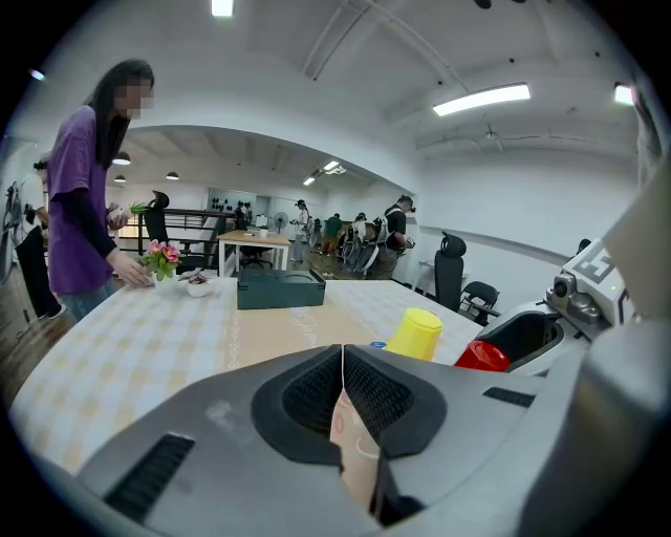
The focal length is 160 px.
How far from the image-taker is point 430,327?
5.88 inches

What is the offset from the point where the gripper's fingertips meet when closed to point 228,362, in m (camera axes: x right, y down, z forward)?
(-0.189, 0.101, 0.098)

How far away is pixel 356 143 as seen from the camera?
2.09 metres

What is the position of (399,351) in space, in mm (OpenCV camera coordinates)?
(71, 95, 163)

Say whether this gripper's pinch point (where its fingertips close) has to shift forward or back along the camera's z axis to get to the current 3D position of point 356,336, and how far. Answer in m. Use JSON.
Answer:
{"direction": "forward", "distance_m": 0.247}

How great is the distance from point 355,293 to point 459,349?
406mm

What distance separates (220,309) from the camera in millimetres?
335

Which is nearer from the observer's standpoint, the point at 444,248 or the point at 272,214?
the point at 444,248

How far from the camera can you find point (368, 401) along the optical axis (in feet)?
0.23

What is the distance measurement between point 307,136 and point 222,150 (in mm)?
3750

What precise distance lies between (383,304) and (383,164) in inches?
107.55

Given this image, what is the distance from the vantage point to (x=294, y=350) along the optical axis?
277 millimetres

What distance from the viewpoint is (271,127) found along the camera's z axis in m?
1.54

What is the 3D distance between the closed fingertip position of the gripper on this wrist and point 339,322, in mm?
306

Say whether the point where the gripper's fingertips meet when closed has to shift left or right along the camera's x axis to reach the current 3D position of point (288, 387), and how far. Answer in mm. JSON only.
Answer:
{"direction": "left", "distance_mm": 28}

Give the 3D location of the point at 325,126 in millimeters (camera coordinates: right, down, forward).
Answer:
(-176, -2050, 1818)

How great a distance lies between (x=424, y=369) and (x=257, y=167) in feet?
19.36

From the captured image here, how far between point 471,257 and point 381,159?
226.1cm

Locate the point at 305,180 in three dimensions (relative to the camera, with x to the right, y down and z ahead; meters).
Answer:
(-1.080, -2.958, 4.865)

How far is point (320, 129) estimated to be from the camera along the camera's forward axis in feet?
5.92

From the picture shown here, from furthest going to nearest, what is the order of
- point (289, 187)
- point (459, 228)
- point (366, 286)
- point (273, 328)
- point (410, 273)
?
point (289, 187), point (410, 273), point (459, 228), point (366, 286), point (273, 328)

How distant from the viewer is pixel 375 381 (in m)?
0.07

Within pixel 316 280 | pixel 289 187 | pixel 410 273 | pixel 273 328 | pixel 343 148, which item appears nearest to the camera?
pixel 273 328

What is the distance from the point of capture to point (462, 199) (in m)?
2.22

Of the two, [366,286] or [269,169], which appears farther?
[269,169]

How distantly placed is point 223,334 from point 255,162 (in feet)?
18.79

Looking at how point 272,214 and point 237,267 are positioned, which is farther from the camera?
point 272,214
